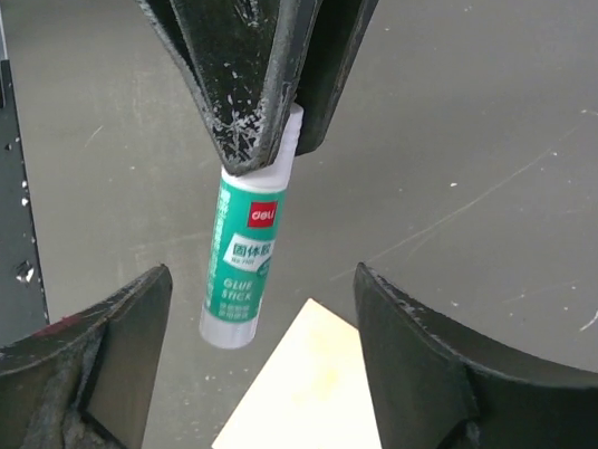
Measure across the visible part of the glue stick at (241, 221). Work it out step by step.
Real size ≈ 1.8 cm
Edges: (216, 216), (277, 230)
Size in the image = sqrt((277 - 216)^2 + (230 - 216)^2) = 63 px
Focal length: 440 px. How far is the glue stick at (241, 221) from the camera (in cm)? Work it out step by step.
Depth = focal length * real size / size in the image = 440 * 1.8 / 63 = 12.6 cm
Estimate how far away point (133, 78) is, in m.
0.429
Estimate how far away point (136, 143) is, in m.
0.422
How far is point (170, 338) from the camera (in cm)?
40.2
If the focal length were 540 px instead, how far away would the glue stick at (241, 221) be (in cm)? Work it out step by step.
Depth = focal length * real size / size in the image = 540 * 1.8 / 63 = 15.4 cm
